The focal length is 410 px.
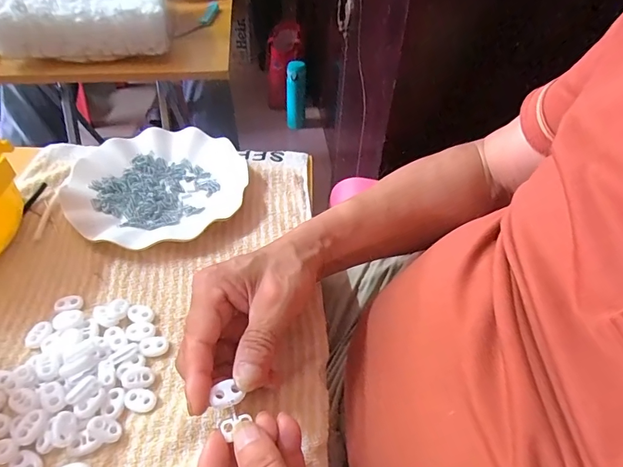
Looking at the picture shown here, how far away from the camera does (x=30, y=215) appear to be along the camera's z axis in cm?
41.3

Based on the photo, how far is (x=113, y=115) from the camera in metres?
1.514

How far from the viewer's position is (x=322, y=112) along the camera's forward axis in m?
1.541

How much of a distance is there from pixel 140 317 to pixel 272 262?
5.25 inches

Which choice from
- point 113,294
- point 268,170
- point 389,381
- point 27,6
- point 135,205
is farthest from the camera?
point 27,6

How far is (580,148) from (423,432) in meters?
0.179

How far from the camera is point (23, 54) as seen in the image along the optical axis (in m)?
0.623

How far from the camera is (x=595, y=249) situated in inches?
8.20

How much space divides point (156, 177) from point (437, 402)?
0.363 metres

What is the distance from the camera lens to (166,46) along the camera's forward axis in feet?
2.312

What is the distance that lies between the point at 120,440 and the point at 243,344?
0.362 feet

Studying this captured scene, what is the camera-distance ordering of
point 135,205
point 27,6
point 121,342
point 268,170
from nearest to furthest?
1. point 121,342
2. point 135,205
3. point 268,170
4. point 27,6

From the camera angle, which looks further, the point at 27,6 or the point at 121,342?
the point at 27,6

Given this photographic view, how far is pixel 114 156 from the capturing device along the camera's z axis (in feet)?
1.502

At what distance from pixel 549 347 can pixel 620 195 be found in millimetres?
81

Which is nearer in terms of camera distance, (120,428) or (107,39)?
(120,428)

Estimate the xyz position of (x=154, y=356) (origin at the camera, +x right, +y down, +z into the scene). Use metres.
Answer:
(-0.121, 0.094, 0.314)

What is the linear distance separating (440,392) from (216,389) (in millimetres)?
131

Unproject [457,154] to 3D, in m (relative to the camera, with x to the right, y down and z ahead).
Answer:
(0.139, -0.075, 0.399)

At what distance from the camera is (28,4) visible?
58.2 centimetres

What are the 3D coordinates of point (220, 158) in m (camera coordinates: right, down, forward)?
(-0.103, -0.085, 0.465)

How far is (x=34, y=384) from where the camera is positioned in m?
0.289

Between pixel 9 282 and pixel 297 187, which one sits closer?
pixel 9 282
